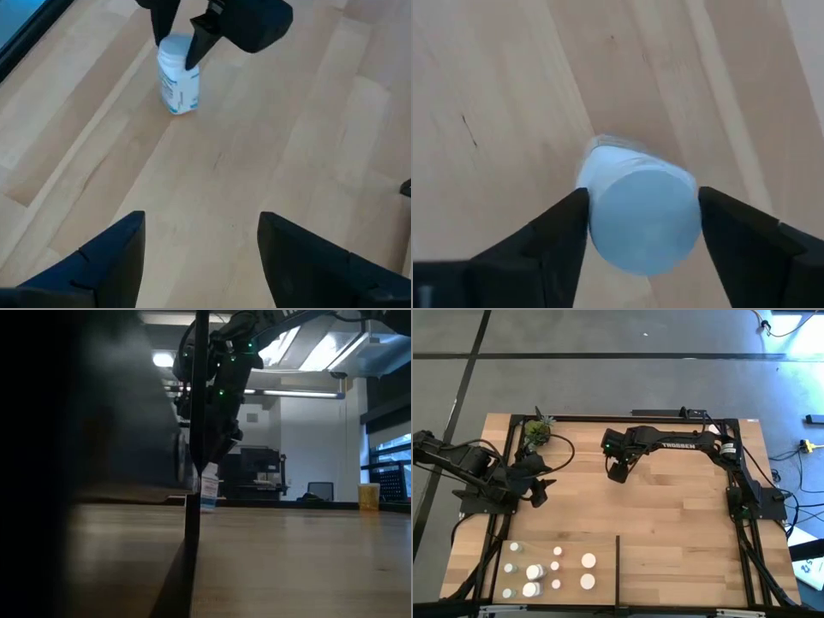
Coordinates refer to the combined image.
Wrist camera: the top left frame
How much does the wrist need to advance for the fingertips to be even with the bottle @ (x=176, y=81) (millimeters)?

281 mm

